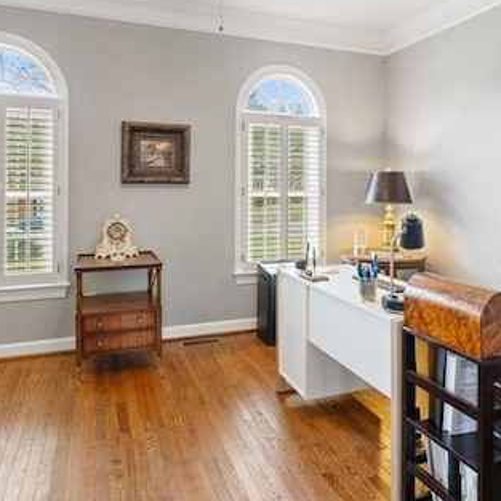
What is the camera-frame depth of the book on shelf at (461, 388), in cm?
146.6
